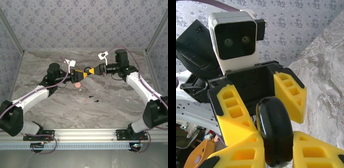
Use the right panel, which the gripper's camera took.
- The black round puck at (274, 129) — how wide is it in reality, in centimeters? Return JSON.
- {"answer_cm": 1.9}
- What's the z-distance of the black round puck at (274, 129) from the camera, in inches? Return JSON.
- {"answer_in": 3.1}
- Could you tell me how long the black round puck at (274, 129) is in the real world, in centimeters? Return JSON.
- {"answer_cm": 4.0}
